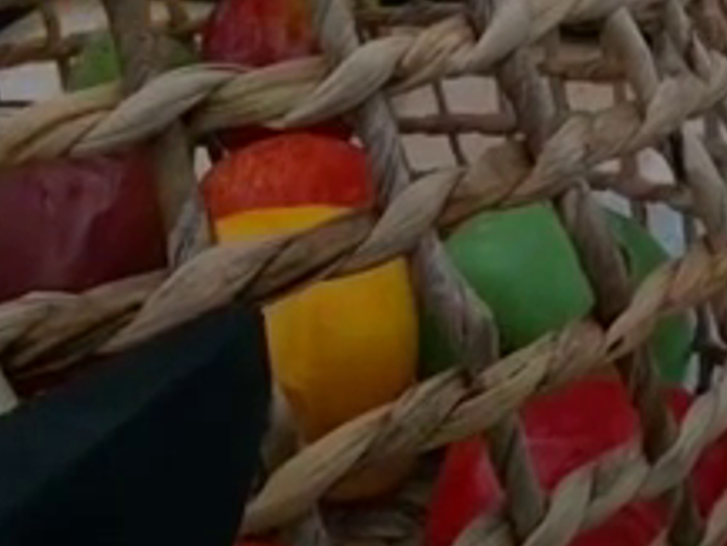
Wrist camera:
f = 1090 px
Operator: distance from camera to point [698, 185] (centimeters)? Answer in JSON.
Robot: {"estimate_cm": 17.3}
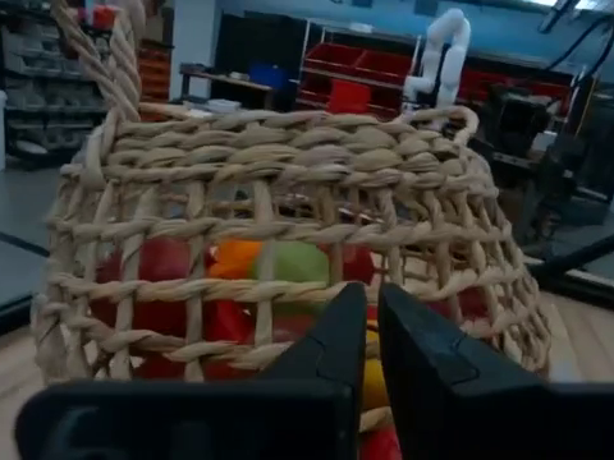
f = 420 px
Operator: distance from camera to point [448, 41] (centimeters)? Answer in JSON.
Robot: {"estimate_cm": 223.0}
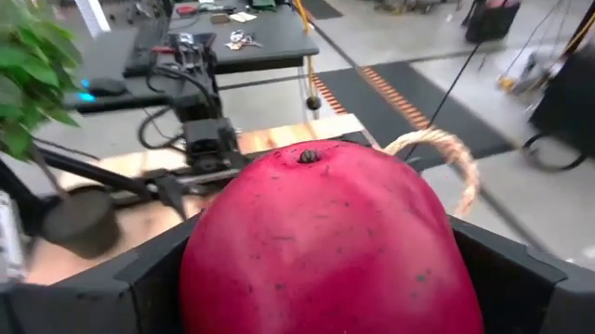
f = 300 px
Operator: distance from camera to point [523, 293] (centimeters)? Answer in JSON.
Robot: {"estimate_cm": 6.6}
